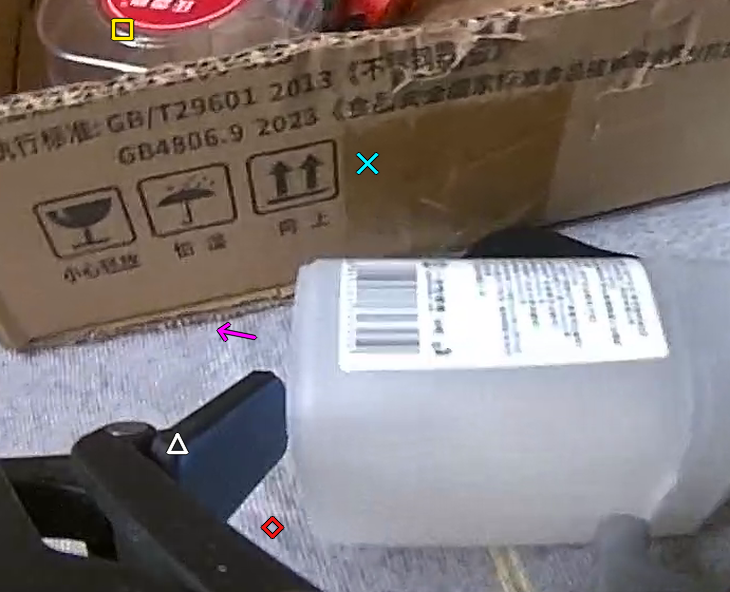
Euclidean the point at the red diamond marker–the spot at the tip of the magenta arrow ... 2.1 in
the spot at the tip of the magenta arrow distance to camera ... 8.0 in
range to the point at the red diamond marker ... 6.9 in
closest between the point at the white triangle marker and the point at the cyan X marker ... The point at the white triangle marker
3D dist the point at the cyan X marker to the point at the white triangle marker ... 3.5 in
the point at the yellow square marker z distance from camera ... 7.4 in
